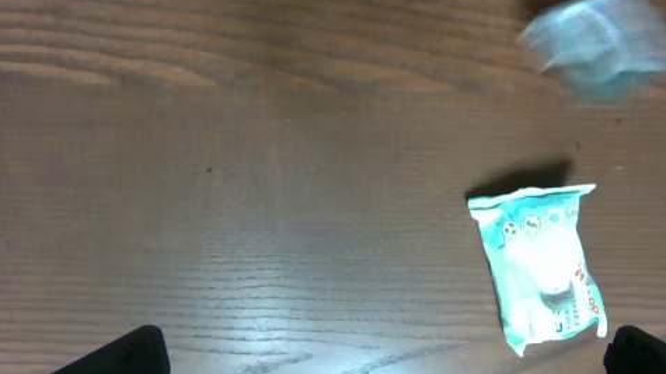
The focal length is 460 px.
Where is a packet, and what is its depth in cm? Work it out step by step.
Pixel: (550, 296)
Opposite edges: (529, 188), (558, 340)
Apparent size = √((558 - 529)² + (340 - 188)²) = 155 px
Real size ≈ 11.0 cm
Depth = focal length × real size / apparent size = 460 × 11.0 / 155 = 32.6 cm
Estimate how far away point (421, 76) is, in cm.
31.7
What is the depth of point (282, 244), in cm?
30.9
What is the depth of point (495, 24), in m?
0.323
